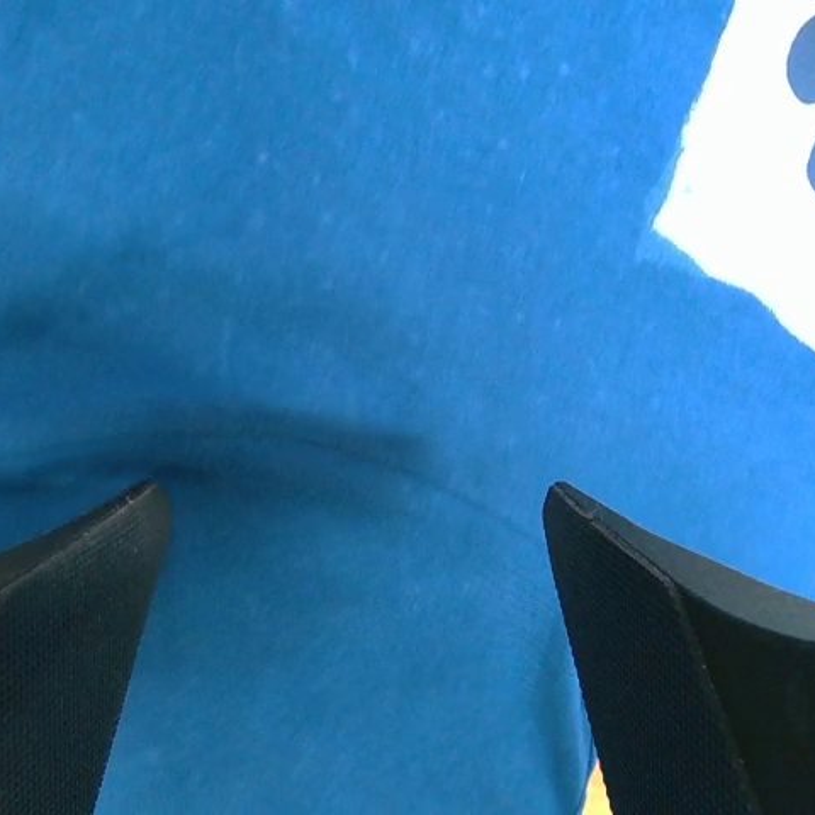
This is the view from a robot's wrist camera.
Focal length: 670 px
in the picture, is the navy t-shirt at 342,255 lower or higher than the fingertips Higher.
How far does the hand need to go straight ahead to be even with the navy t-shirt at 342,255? 2.0 inches.
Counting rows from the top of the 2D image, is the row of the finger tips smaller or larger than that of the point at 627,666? Smaller.
